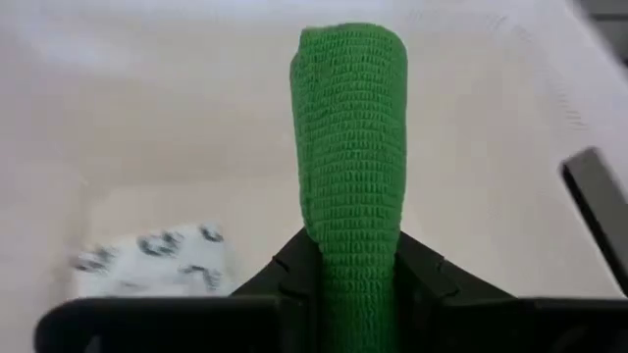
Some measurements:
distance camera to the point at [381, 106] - 84mm
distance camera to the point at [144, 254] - 248mm
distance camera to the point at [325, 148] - 83mm
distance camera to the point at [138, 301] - 35mm
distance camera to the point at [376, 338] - 74mm
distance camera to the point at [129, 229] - 298mm
